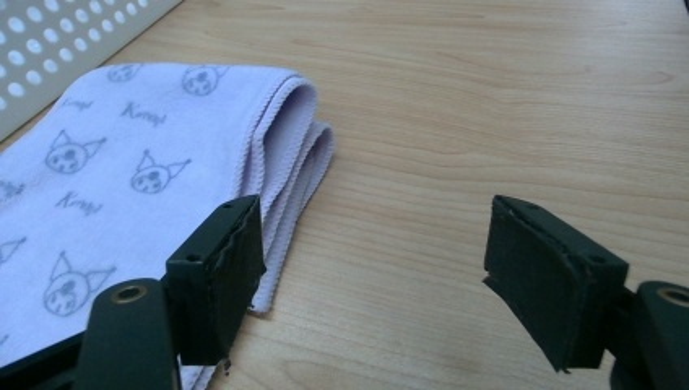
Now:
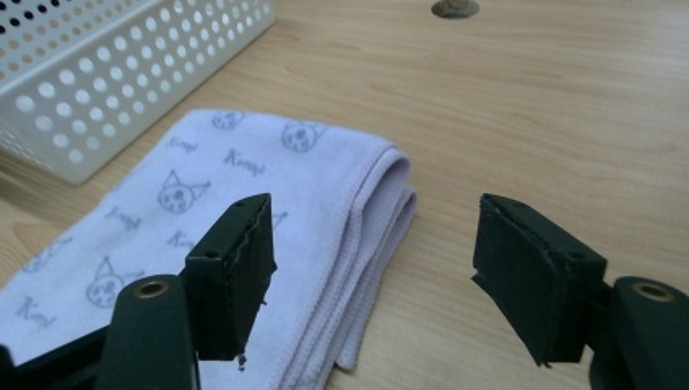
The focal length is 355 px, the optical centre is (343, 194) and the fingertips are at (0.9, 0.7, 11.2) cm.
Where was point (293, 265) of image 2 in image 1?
[195, 209]
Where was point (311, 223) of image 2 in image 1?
[214, 165]
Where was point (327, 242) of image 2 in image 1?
[228, 180]
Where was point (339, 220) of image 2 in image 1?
[239, 154]
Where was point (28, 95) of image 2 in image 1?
out of view
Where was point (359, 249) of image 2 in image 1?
[266, 184]
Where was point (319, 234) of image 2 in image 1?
[221, 174]
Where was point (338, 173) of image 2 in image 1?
[240, 109]
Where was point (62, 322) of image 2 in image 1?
out of view
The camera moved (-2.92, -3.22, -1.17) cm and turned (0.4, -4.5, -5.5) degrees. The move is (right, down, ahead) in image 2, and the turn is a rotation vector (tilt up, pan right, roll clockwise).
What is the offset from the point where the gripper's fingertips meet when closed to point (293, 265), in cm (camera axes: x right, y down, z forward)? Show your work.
Match in image 1: (195, 209)
Lens distortion: small
Corrected for the turn = (195, 209) rotated by (-0.4, 4.5, 5.5) degrees = (226, 198)
Parallax in x = 226 - 293 = -67 px
Pixels from centre = 226 - 343 = -117 px
Depth = (focal length * move right - pixels from centre * move ahead) / parallax = (355 * (-2.92) - (-117) * (-1.17)) / (-67) = (-1036.6 - 136.89) / (-67) = -1173.49 / (-67) = 17.5 cm
Right of the camera = (x - centre x) * depth / focal length = (293 - 343) * 17.5 / 355 = -2.5 cm
Down from the camera = (y - centre y) * depth / focal length = (265 - 194) * 17.5 / 355 = 3.5 cm
Offset = (right, down, depth) - fingertips = (-2.5, 3.5, 17.5) - (0.9, 0.7, 11.2) = (-3.4, 2.8, 6.3) cm
Would closing now pinch that exact spot? no
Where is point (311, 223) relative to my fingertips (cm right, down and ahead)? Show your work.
Match in image 1: (214, 165)
Lens distortion: small
Corrected for the turn = (214, 165) rotated by (-0.4, 4.5, 5.5) degrees = (248, 158)
Parallax in y = 158 - 223 = -65 px
Pixels from centre = 158 - 194 = -36 px
Depth = (focal length * move down - pixels from centre * move ahead) / parallax = (355 * (-3.22) - (-36) * (-1.17)) / (-65) = (-1143.1 - 42.12) / (-65) = -1185.22 / (-65) = 18.2 cm
Right of the camera = (x - centre x) * depth / focal length = (311 - 343) * 18.2 / 355 = -1.6 cm
Down from the camera = (y - centre y) * depth / focal length = (223 - 194) * 18.2 / 355 = 1.5 cm
Offset = (right, down, depth) - fingertips = (-1.6, 1.5, 18.2) - (0.9, 0.7, 11.2) = (-2.5, 0.8, 7.0) cm
Would closing now pinch that exact spot? no
